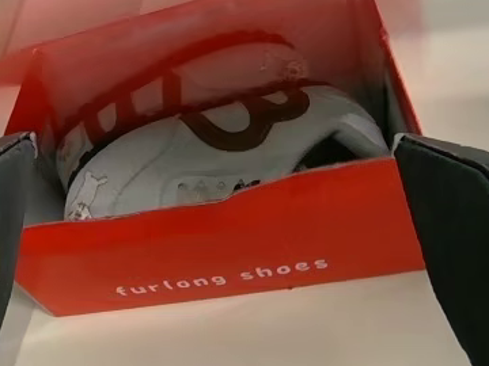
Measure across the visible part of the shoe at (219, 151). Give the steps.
Physical size ≈ 15.0 cm
Endpoints: (70, 190), (367, 113)
Apparent size = √((367 - 70)² + (190 - 113)²) = 307 px
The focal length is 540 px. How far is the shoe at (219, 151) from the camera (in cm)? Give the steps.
Distance = focal length × physical size / apparent size = 540 × 15.0 / 307 = 26.4 cm
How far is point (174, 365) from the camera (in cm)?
23.4
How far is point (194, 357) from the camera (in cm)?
23.3
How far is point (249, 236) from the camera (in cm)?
22.2
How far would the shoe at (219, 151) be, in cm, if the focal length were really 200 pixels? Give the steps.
Distance = focal length × physical size / apparent size = 200 × 15.0 / 307 = 9.8 cm
